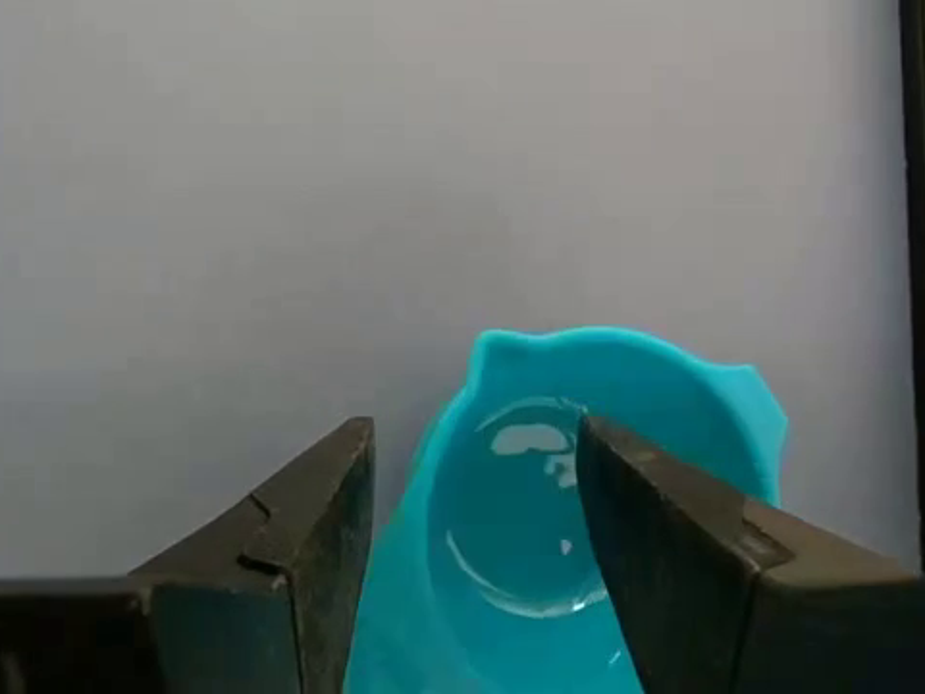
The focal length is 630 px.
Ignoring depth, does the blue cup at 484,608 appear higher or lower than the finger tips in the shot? Lower.
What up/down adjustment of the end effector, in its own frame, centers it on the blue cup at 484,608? 43 millimeters down.
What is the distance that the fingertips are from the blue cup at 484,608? 44 millimeters.
